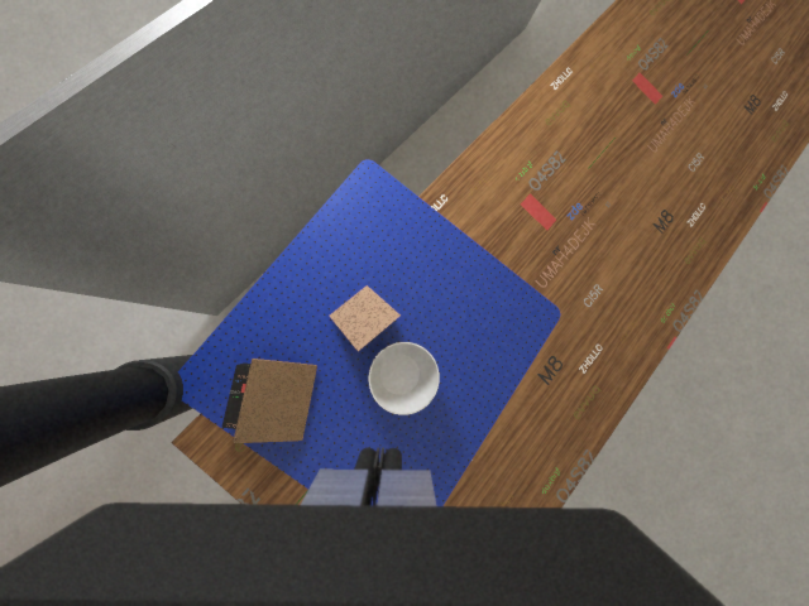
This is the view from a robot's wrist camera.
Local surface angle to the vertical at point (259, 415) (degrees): 63
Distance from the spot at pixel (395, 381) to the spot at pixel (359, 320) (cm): 11.0
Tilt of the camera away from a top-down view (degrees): 11
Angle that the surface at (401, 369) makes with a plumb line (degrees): 90
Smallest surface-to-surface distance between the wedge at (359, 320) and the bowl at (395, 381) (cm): 2.1
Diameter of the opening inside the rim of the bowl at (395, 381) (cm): 9.4
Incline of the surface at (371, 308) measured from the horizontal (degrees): 45
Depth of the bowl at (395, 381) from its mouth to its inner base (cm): 4.5
